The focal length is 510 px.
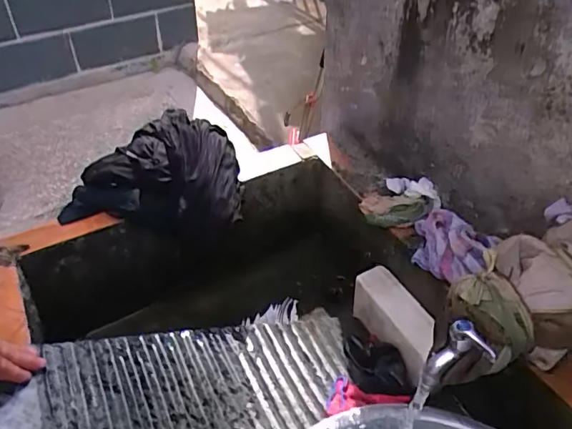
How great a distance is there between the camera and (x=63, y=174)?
1940 millimetres

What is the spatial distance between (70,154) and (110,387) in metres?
1.58

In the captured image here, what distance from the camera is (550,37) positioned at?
59.9 centimetres

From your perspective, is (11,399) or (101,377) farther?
(101,377)

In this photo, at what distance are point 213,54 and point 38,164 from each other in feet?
3.11

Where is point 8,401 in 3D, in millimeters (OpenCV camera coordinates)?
(-311, 210, 576)

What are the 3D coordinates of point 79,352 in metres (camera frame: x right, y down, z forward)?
(-0.270, 0.181, 0.671)

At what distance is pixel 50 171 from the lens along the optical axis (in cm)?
195.2

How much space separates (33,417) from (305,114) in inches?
72.08

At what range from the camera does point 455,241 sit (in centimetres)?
78.1

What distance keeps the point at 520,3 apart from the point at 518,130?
6.22 inches

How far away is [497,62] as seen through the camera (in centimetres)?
68.1

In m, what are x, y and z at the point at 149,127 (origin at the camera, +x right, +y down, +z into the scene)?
(-0.255, -0.162, 0.956)

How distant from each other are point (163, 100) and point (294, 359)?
5.609ft

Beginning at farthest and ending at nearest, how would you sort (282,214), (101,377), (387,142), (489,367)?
1. (282,214)
2. (387,142)
3. (101,377)
4. (489,367)

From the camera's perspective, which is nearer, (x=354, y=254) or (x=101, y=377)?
(x=101, y=377)

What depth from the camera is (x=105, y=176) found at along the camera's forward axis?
868 millimetres

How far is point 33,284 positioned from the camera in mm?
857

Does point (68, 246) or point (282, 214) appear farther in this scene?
point (282, 214)

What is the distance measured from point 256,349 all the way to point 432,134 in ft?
1.48

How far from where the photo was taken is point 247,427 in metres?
0.68

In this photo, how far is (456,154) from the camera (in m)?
0.83

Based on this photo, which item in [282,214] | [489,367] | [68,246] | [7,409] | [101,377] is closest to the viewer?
[489,367]
